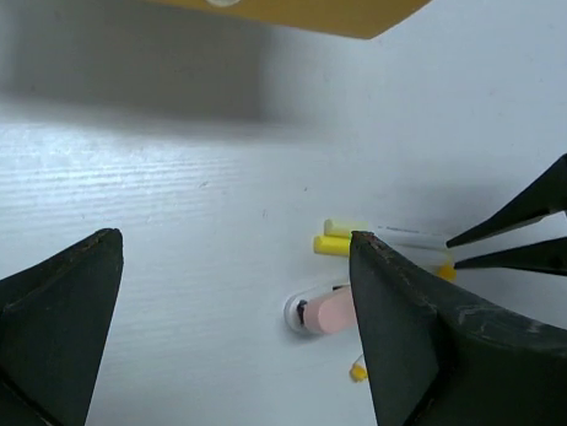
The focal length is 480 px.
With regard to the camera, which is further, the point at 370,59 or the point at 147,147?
the point at 370,59

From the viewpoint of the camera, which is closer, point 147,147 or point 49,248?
point 49,248

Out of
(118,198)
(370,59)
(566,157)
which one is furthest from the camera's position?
(370,59)

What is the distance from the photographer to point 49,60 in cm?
29.0

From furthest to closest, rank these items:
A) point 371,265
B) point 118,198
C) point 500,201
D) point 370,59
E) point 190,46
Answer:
point 500,201
point 370,59
point 190,46
point 118,198
point 371,265

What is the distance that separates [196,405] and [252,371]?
0.04 metres

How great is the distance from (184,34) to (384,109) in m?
0.17

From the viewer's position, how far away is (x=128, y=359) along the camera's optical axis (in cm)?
29.4

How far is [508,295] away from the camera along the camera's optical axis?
1.444ft

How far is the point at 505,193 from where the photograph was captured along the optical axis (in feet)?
1.49

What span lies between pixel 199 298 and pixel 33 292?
23.1cm

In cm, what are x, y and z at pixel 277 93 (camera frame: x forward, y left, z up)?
(36.0, 0.4, 9.0)

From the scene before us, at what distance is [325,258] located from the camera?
1.189 feet

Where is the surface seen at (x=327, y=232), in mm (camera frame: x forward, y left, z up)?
(363, -32, -14)

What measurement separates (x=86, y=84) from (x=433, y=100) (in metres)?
0.29

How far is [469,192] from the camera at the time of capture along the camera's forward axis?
43.4 centimetres

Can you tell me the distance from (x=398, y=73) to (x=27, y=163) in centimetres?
30.1

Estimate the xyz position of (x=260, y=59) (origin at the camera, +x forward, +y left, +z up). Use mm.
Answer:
(357, 17, 116)

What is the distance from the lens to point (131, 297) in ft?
0.98

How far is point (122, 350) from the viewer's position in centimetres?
29.2

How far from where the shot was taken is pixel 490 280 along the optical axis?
432 millimetres

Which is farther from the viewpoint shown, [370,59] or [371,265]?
[370,59]

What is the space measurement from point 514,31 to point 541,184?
0.28 meters
